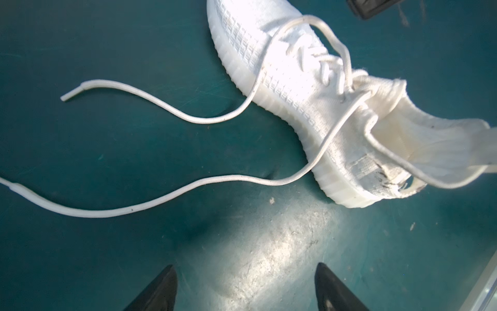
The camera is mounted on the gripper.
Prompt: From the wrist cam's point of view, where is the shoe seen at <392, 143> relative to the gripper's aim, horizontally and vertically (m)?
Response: Right by 0.114 m / up by 0.046 m

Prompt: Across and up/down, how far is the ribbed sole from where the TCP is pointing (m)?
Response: Right by 0.086 m / up by 0.003 m

